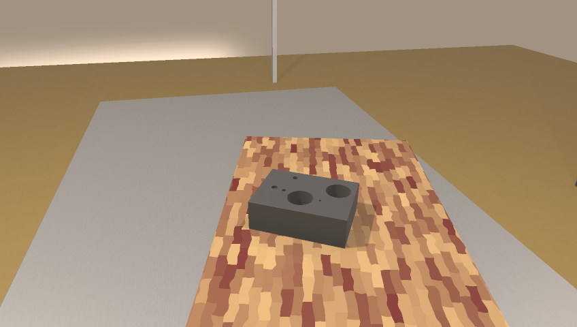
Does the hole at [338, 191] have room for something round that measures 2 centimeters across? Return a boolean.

true

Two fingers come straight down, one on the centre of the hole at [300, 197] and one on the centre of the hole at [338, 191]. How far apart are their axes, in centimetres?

~7 centimeters

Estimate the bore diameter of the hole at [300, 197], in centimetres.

~4 centimeters

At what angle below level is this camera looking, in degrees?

~28 degrees

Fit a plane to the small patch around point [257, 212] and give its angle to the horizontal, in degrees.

~90 degrees

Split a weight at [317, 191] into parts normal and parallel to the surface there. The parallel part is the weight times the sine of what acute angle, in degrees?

~0 degrees

